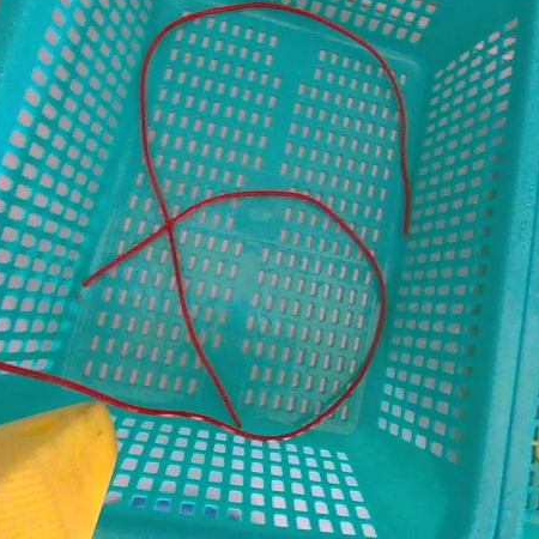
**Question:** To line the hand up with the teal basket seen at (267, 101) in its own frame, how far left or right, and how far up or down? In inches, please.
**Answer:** 1.6 inches to the left, then 1.0 inches up

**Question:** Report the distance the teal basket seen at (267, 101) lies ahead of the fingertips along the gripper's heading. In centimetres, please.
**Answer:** 26.9 centimetres

